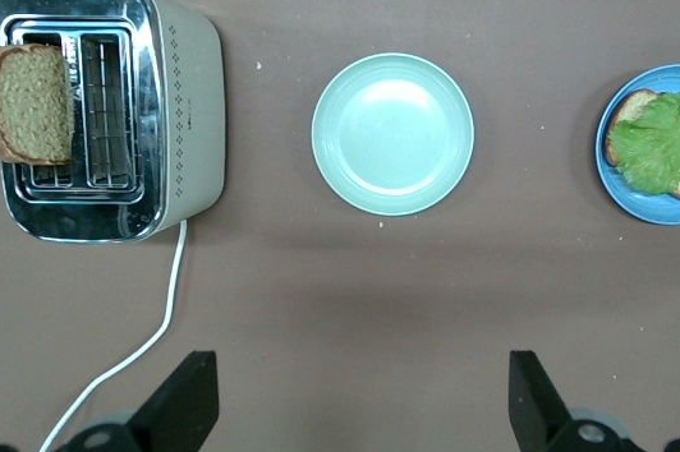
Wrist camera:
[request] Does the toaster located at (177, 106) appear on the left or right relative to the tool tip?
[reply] left
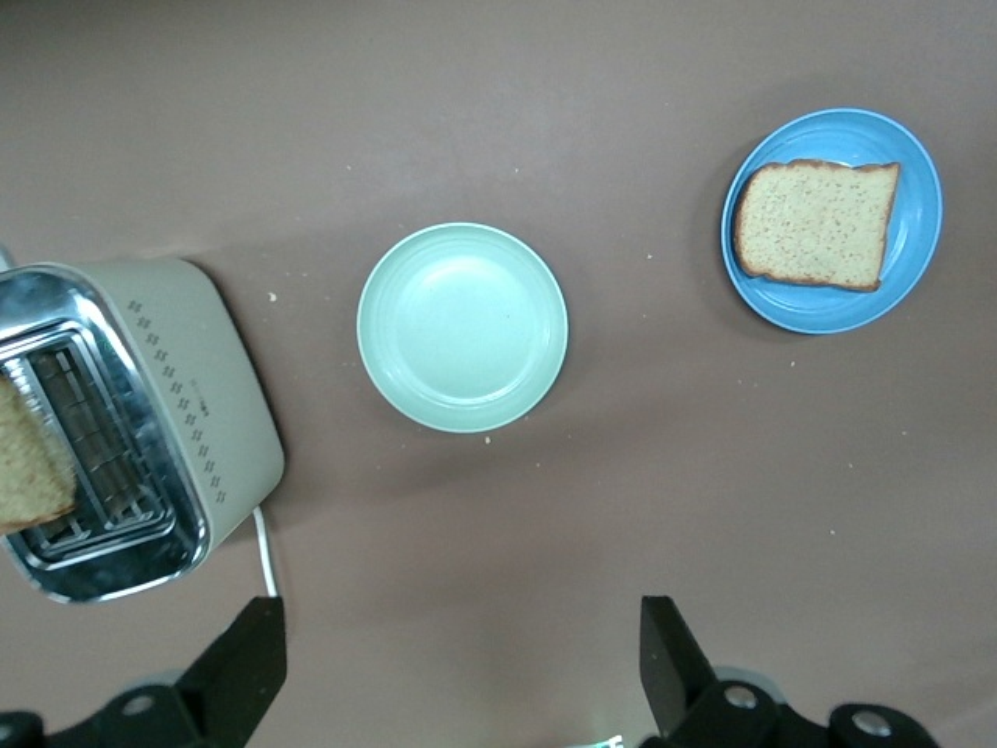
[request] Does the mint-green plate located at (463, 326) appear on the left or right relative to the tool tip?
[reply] left
